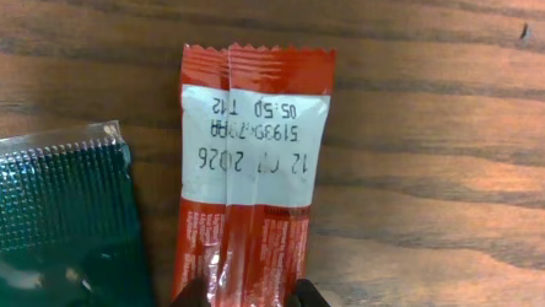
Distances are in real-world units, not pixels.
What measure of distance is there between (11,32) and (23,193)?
0.113 ft

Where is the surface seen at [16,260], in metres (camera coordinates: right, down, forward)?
(-0.056, 0.024, 0.083)

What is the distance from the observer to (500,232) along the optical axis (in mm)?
112

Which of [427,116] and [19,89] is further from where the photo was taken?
[427,116]

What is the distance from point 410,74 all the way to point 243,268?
6.2cm

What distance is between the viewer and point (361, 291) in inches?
4.17

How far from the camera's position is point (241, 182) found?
0.287 ft

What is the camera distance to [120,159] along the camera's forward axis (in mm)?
87

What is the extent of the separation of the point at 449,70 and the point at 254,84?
0.168 ft

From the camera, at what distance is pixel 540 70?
107 mm

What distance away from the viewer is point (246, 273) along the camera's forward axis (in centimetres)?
9.1

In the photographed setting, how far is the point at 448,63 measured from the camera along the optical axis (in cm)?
10.2

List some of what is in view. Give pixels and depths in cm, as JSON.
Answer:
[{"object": "red sachet", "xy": [260, 172], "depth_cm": 8.8}]

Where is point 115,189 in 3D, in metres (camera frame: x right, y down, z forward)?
(-0.035, 0.008, 0.088)

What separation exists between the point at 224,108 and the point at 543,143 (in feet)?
0.28

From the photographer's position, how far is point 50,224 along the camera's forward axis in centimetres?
8.4
